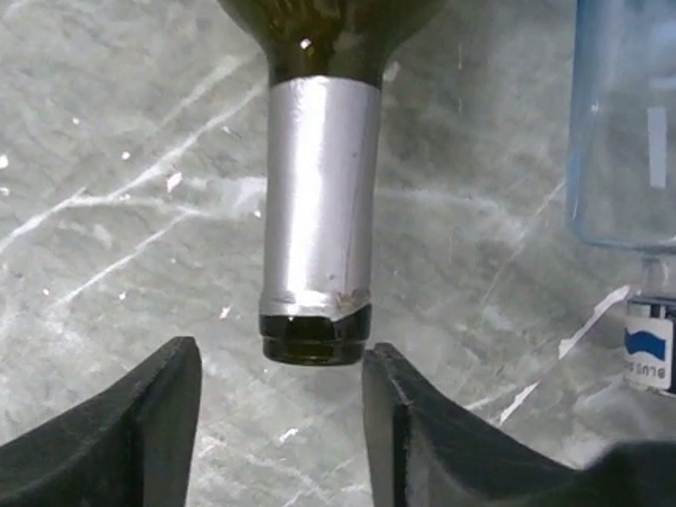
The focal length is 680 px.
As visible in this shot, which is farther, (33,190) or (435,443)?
(33,190)

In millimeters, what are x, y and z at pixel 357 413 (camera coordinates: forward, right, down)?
(228, 6, 54)

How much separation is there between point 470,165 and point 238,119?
0.079 meters

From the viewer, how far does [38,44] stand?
0.794ft

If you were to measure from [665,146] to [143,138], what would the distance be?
0.165m

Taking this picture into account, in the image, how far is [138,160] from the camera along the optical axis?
0.238 meters

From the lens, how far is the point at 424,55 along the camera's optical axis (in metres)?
0.225

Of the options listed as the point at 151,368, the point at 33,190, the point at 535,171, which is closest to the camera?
the point at 151,368

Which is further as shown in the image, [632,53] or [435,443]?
[632,53]

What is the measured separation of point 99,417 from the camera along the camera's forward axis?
96mm

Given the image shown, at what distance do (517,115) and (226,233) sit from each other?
10.4cm

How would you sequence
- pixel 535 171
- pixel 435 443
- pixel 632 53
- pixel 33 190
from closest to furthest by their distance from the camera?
pixel 435 443
pixel 632 53
pixel 535 171
pixel 33 190

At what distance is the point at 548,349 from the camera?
22.0cm

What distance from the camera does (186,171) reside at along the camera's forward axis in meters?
0.235

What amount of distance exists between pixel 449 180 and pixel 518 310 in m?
0.048

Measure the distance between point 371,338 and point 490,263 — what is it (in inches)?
1.81

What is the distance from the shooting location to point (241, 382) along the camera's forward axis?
23.3 centimetres

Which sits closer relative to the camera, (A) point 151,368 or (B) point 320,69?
(A) point 151,368

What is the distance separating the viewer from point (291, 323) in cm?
16.5

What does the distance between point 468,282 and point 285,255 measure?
0.078 metres

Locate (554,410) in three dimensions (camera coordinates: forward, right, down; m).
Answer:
(0.220, 0.070, 0.051)

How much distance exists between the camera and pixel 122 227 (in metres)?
0.239

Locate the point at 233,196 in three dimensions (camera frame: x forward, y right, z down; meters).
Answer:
(0.233, -0.036, -0.020)
